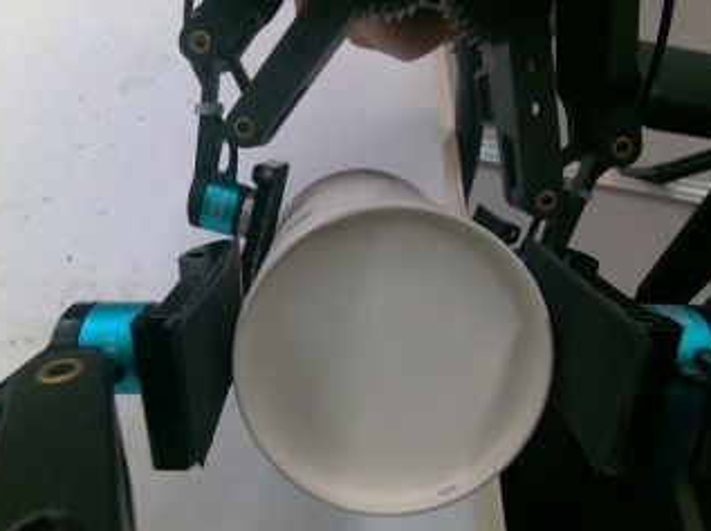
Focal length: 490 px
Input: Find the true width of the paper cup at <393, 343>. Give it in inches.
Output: About 2.1 inches
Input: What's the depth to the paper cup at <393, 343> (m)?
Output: About 0.085 metres
